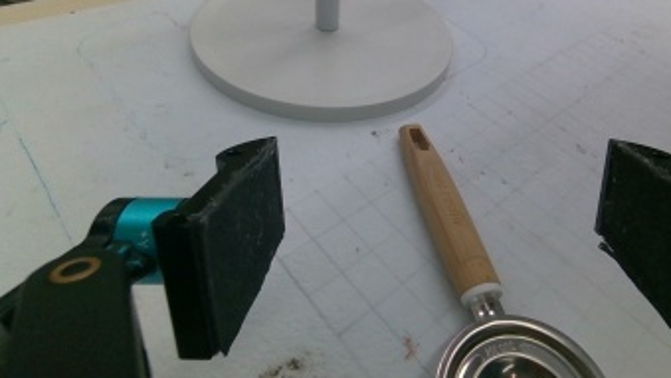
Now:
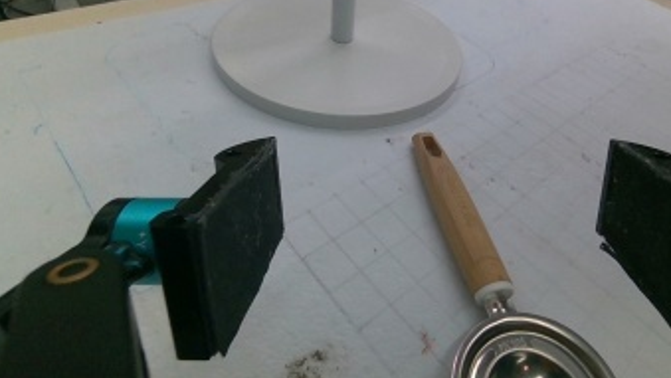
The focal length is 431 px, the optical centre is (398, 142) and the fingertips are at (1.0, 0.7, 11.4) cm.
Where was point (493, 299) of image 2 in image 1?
[481, 302]
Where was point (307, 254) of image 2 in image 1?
[286, 255]
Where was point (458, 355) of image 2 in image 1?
[443, 361]
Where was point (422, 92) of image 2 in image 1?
[410, 81]
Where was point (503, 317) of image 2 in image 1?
[491, 321]
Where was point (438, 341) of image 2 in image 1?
[422, 346]
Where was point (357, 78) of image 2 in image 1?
[342, 68]
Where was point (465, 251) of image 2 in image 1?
[451, 250]
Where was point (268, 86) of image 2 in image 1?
[248, 77]
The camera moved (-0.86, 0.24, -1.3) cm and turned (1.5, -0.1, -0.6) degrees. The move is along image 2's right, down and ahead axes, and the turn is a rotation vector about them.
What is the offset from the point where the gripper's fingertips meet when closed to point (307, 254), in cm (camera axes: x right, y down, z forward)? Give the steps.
In image 1: (286, 255)
Lens distortion: small
Without the rotation = (286, 255) rotated by (-1.5, 0.1, 0.6) degrees = (285, 266)
Parallax in x = 285 - 307 = -22 px
Pixels from centre = 285 - 398 = -113 px
Depth = (focal length * move right - pixels from centre * move ahead) / parallax = (431 * (-0.86) - (-113) * (-1.3)) / (-22) = (-370.66 - 146.9) / (-22) = -517.56 / (-22) = 23.5 cm
Right of the camera = (x - centre x) * depth / focal length = (307 - 398) * 23.5 / 431 = -5.0 cm
Down from the camera = (y - centre y) * depth / focal length = (254 - 142) * 23.5 / 431 = 6.1 cm
Offset = (right, down, depth) - fingertips = (-5.0, 6.1, 23.5) - (1.0, 0.7, 11.4) = (-6.0, 5.4, 12.1) cm
Is that point where the fingertips would close? no
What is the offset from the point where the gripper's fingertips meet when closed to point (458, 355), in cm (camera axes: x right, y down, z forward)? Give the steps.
In image 1: (443, 361)
Lens distortion: small
Without the rotation = (443, 361) rotated by (-1.5, 0.1, 0.6) degrees = (442, 376)
Parallax in y = 376 - 355 = 21 px
Pixels from centre = 376 - 142 = 234 px
Depth = (focal length * move down - pixels from centre * move ahead) / parallax = (431 * 0.24 - 234 * (-1.3)) / 21 = (103.44 - (-304.2)) / 21 = 407.64 / 21 = 19.4 cm
Right of the camera = (x - centre x) * depth / focal length = (458 - 398) * 19.4 / 431 = 2.7 cm
Down from the camera = (y - centre y) * depth / focal length = (355 - 142) * 19.4 / 431 = 9.6 cm
Offset = (right, down, depth) - fingertips = (2.7, 9.6, 19.4) - (1.0, 0.7, 11.4) = (1.7, 8.9, 8.0) cm
Is that point where the fingertips would close? no
